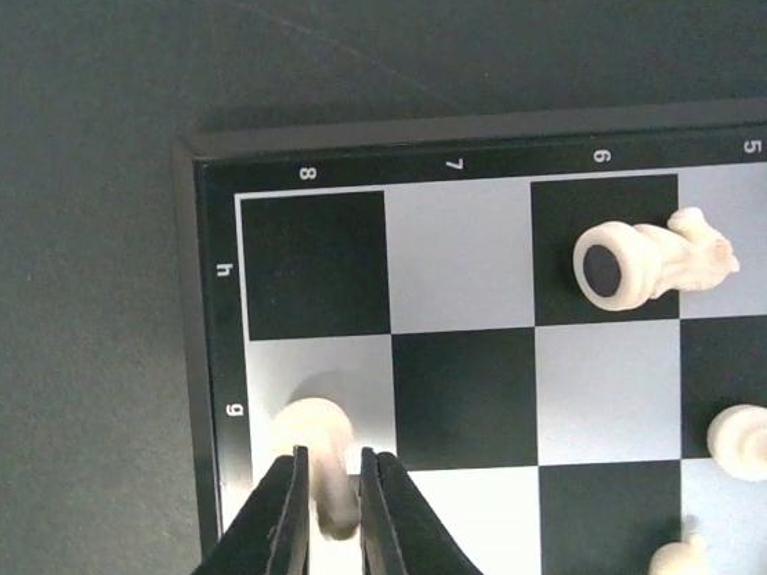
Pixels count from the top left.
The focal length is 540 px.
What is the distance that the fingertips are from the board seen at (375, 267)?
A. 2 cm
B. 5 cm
B. 5 cm
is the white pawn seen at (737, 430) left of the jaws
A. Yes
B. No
B. No
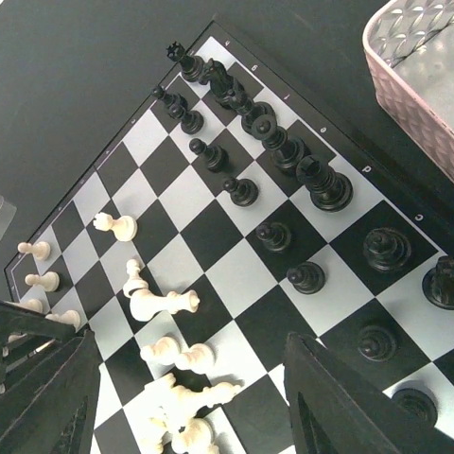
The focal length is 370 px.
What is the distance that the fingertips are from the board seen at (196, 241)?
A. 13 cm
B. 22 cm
A. 13 cm
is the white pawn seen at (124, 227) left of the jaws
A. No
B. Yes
B. Yes
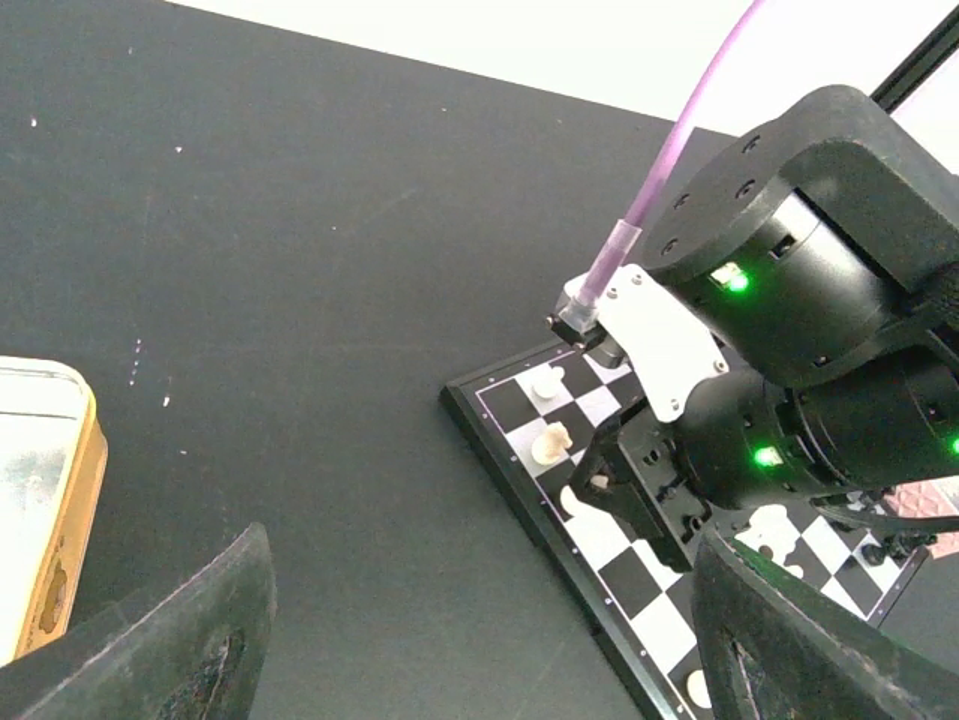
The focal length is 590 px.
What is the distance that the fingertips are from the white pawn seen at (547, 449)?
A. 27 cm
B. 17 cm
A. 27 cm
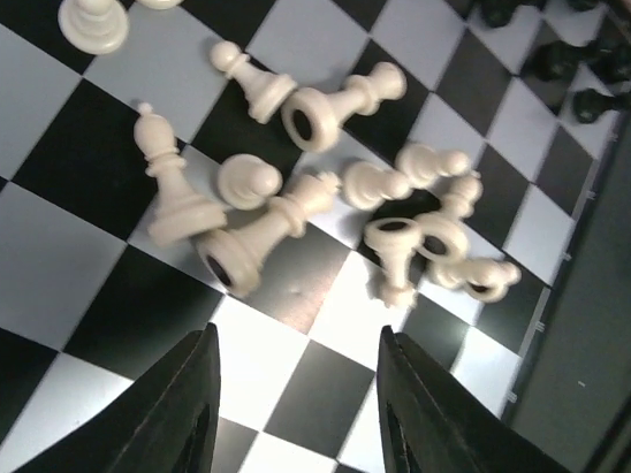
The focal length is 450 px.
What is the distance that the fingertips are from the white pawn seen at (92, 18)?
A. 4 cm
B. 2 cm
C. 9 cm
C. 9 cm
